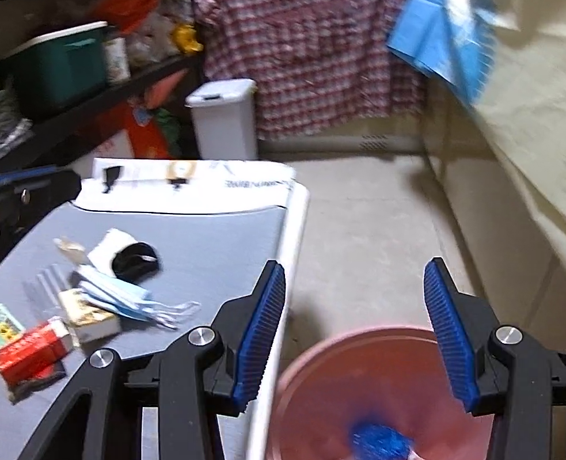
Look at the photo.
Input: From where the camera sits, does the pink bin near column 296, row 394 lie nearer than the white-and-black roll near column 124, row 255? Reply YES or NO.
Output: YES
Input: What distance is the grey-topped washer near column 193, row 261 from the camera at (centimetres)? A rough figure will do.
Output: 44 centimetres
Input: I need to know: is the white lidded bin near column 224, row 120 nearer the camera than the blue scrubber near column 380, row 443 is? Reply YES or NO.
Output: NO
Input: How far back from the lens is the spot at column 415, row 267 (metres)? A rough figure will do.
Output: 0.82 metres
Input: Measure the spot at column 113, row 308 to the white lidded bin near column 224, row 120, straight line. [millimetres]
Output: 866 millimetres
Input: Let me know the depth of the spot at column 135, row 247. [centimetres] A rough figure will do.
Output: 43 centimetres
